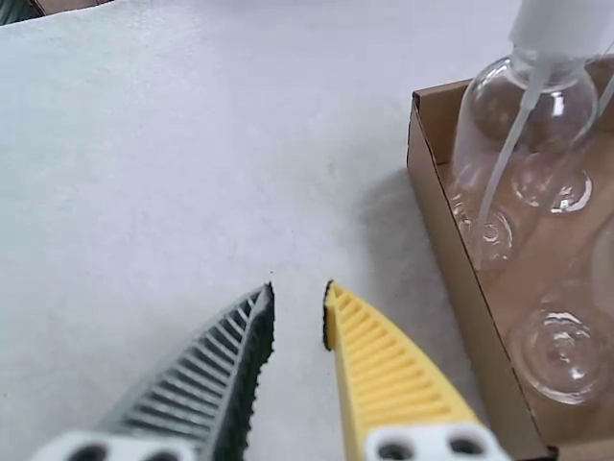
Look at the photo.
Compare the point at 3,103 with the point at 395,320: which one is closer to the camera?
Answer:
The point at 395,320
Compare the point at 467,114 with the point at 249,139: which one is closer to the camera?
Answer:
The point at 467,114
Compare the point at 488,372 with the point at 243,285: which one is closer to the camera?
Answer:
The point at 488,372
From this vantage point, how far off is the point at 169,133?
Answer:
Approximately 0.29m
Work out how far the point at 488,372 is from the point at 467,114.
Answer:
Approximately 0.09m
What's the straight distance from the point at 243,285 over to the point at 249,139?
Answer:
Approximately 0.10m
